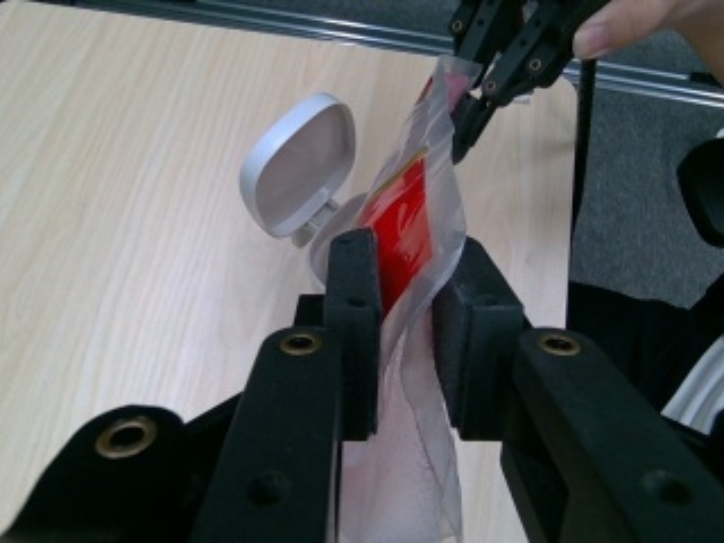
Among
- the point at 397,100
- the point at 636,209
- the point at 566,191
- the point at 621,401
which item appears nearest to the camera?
the point at 621,401

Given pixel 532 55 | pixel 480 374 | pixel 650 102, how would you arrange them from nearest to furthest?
pixel 480 374 < pixel 532 55 < pixel 650 102

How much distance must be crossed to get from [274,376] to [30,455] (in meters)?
0.386

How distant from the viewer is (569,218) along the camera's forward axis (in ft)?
1.352

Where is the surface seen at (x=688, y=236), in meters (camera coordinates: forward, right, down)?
(1.062, 0.718, -0.077)

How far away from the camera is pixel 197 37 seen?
19.26 inches

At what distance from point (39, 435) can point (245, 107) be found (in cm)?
31.7

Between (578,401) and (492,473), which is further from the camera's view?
(492,473)

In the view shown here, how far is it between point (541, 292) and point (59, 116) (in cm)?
46.0

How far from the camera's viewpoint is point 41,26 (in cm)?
49.8

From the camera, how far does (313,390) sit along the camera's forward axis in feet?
0.220

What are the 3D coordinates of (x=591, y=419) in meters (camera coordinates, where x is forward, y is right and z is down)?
(0.061, 0.029, 0.018)

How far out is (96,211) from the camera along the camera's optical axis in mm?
424

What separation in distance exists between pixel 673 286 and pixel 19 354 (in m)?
1.123

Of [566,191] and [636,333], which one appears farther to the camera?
[636,333]

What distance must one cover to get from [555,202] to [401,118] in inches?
6.14

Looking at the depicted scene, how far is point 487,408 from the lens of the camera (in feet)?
0.291

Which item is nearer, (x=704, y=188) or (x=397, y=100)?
(x=704, y=188)

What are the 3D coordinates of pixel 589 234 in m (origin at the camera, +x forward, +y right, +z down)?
(1.065, 0.497, -0.082)

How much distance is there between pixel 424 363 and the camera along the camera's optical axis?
9.8 cm

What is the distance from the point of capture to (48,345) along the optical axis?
1.262ft

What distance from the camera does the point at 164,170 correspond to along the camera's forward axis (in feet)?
1.431

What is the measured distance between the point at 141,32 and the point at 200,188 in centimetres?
19.5
